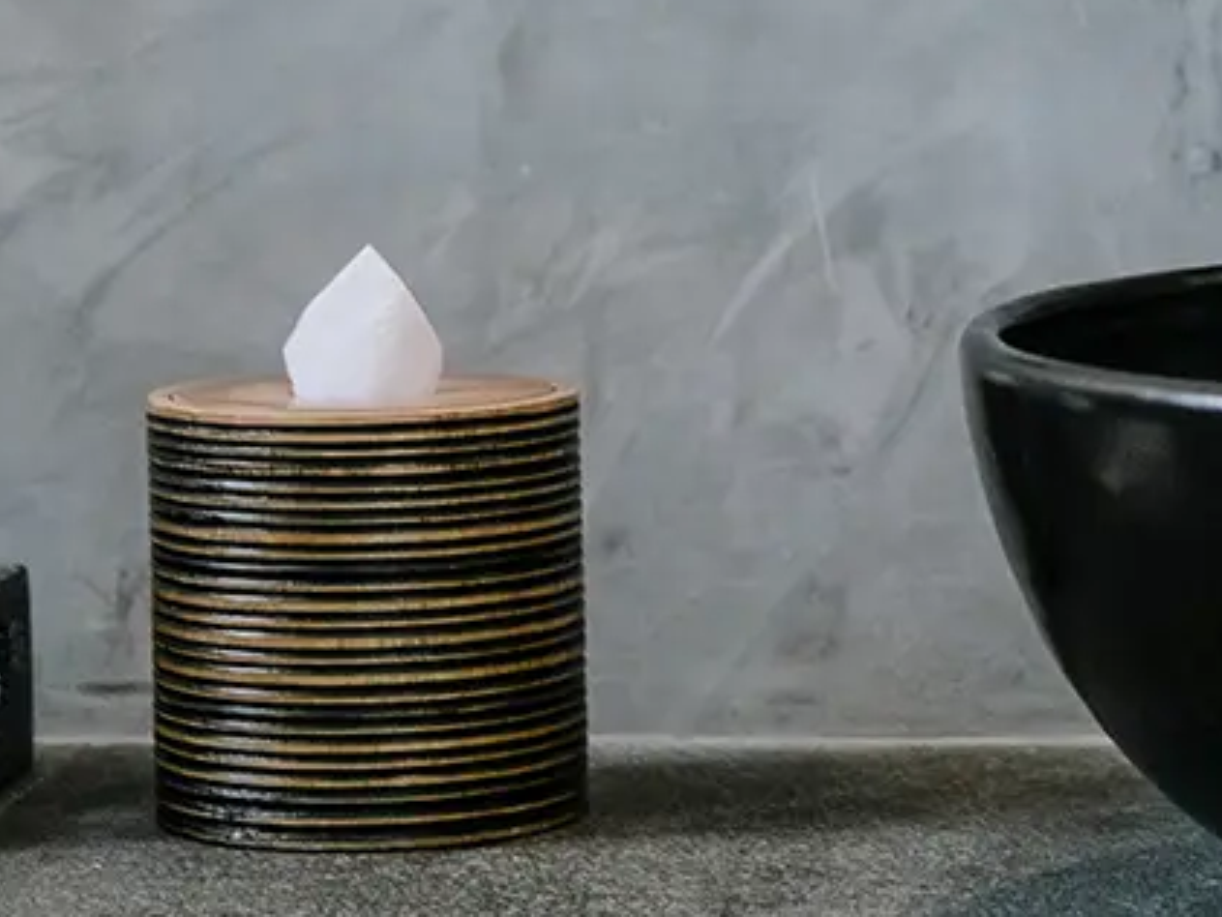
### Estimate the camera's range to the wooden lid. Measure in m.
1.56

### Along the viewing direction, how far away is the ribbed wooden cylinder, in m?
1.55

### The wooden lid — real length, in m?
0.12

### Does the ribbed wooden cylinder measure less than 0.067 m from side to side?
Nope

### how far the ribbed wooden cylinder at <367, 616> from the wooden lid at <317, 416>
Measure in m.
0.06

